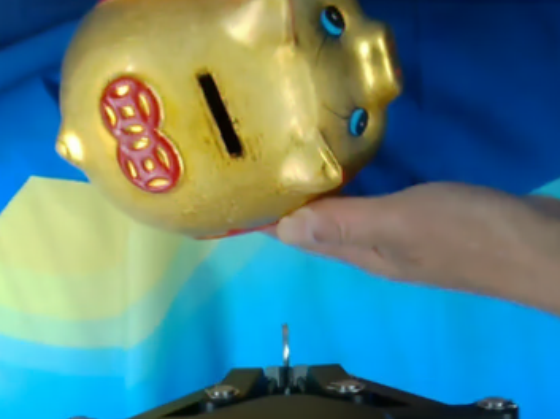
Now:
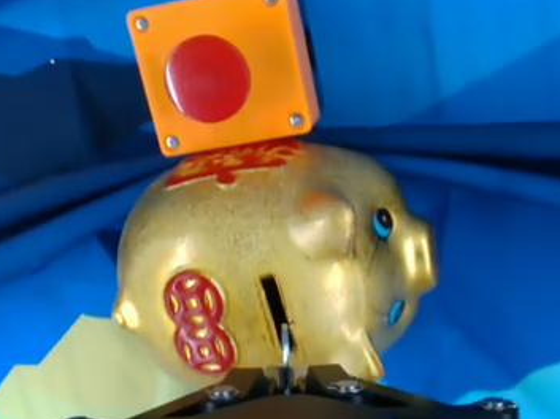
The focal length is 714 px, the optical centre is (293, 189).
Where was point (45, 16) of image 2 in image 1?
out of view
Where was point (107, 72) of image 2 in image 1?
out of view
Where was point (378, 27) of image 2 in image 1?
out of view
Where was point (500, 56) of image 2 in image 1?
out of view
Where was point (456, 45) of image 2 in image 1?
out of view
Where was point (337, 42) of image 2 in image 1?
out of view
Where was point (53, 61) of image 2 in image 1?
out of view
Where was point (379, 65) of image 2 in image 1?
out of view
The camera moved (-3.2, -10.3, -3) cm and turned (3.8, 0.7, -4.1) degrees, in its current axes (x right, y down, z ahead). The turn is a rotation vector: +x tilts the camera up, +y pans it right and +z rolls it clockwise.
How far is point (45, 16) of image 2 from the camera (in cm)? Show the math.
Match in image 1: out of view, so can't triangulate
Depth by eye: about 41.9 cm
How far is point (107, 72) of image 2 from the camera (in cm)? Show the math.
Match in image 1: out of view, so can't triangulate
Depth by eye: about 42.4 cm
